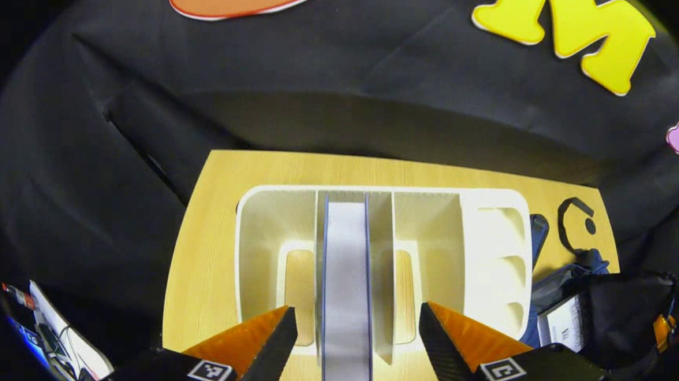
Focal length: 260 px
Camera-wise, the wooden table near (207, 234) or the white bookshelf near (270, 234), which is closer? The white bookshelf.
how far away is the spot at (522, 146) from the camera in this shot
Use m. Approximately 0.38 m.
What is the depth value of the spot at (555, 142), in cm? Approximately 35 cm.
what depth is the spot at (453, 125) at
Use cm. Approximately 37 cm.
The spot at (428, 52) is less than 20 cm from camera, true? Nope.
